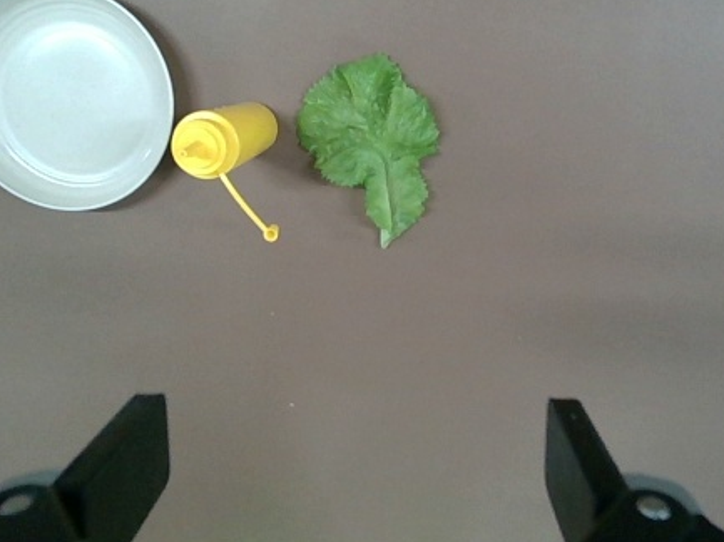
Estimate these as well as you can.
Left/right offset of the yellow squeeze bottle at (213, 141) with respect to the end effector? In millimeters, please.
Answer: 116 mm to the left
What about the green lettuce leaf at (365, 126), within 300 mm of the jaw tips? (yes/no)
Answer: No
